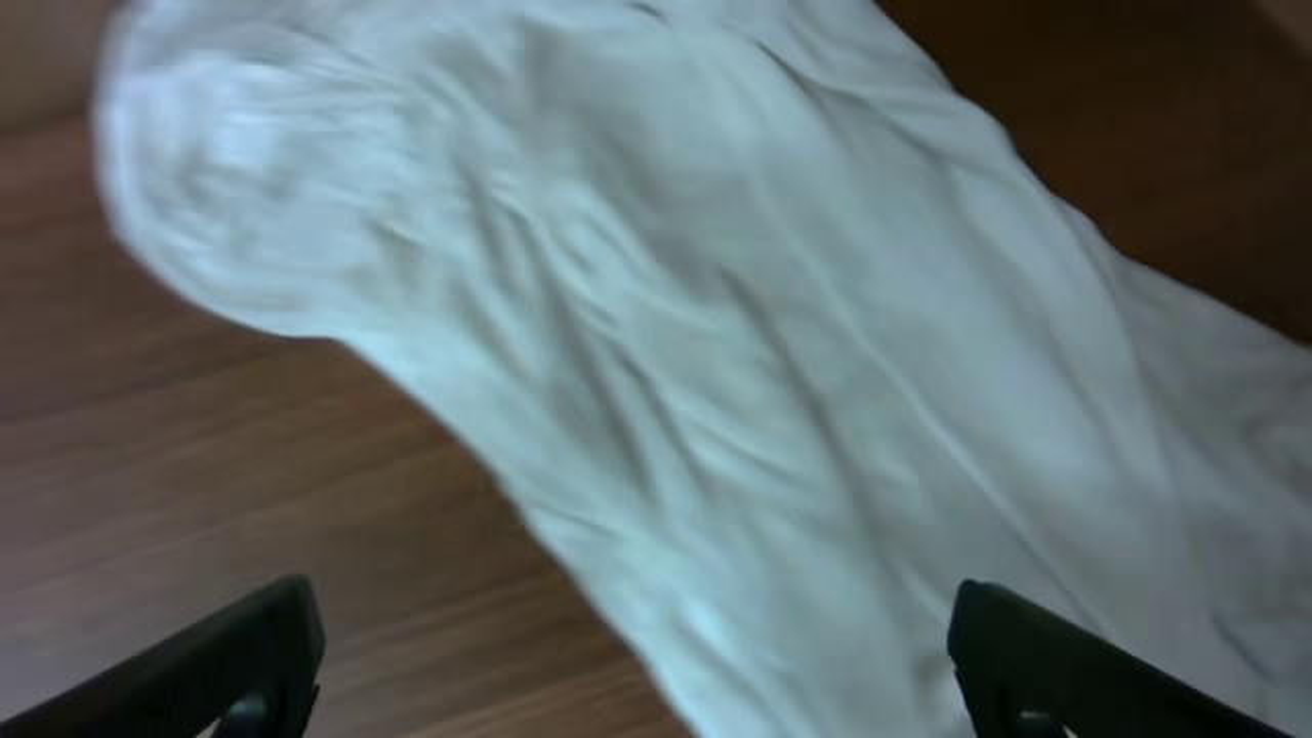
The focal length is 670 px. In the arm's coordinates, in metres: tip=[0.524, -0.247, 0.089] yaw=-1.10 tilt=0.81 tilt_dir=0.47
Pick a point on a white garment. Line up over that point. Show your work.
White garment: pixel (823, 386)
Where the gripper would land: (648, 620)
Gap right in the picture ≈ 0.051 m
Gap up in the picture ≈ 0.064 m
Picture right, in the arm's axes = (cos(yaw), sin(yaw)) = (cos(-1.10), sin(-1.10)) = (0.454, -0.891)
Picture up, in the arm's axes = (-sin(yaw), cos(yaw)) = (0.891, 0.454)
Move = gap right × picture right + gap up × picture up = 0.051 × (0.454, -0.891) + 0.064 × (0.891, 0.454) = (0.080, -0.016) m
Target = tip + move = (0.524, -0.247) + (0.080, -0.016) = (0.604, -0.263) m
Distance to move = √(0.080² + (-0.016)²) = 0.082 m
Lined up already (within 0.02 m)? 0.082 ≥ 0.02, so no
